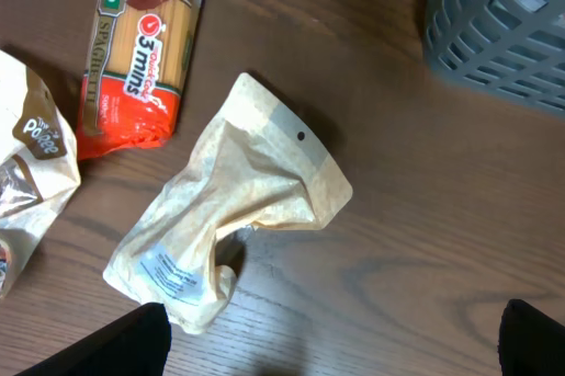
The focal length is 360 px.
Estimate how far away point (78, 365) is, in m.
0.062
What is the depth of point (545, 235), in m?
0.351
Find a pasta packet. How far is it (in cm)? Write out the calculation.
Location: (143, 27)
Endpoints: (87, 70), (181, 87)
Size in the image = √((181 − 87)² + (87 − 70)²) = 96 px
Physical size ≈ 7.6 cm
Distance from the camera = focal length × physical size ÷ size in the image = 360 × 7.6 ÷ 96 = 28.5 cm
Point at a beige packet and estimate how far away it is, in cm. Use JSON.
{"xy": [262, 180], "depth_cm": 29.3}
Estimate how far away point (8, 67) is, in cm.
30.4
